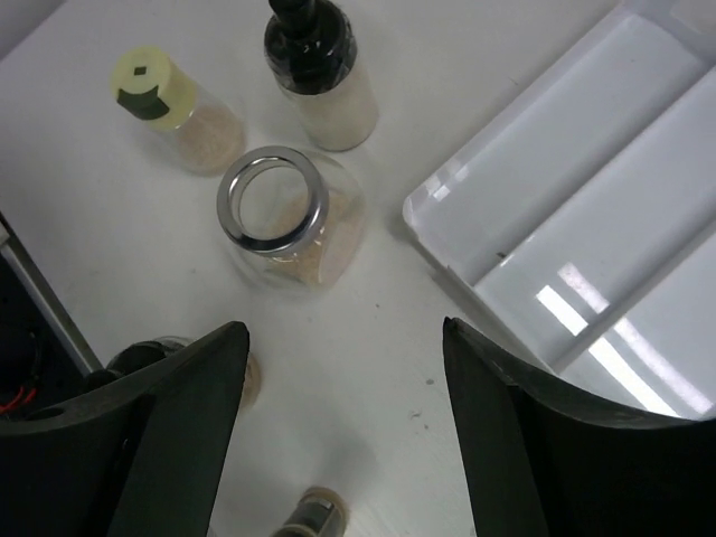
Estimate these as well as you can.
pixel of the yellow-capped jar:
(169, 101)
